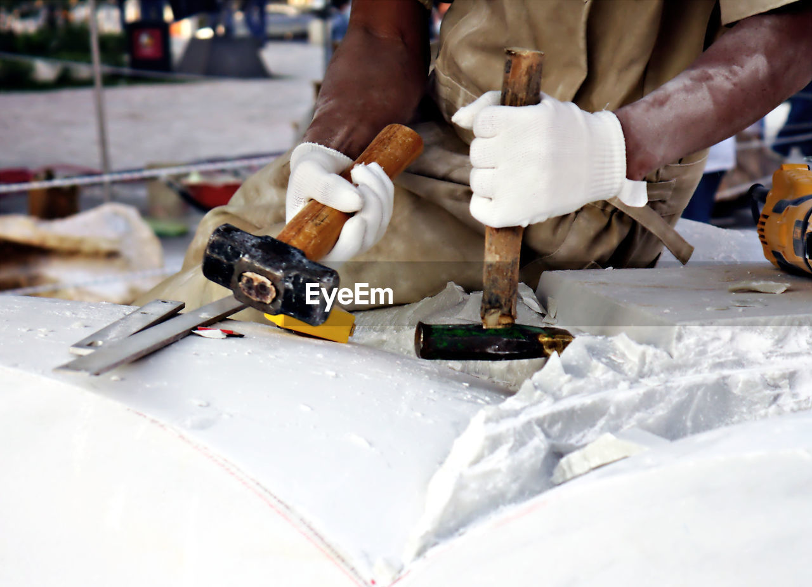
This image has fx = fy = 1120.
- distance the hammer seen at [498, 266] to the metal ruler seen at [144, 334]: 13 inches
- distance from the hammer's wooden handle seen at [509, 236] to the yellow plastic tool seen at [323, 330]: 8 inches
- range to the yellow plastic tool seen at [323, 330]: 43 inches
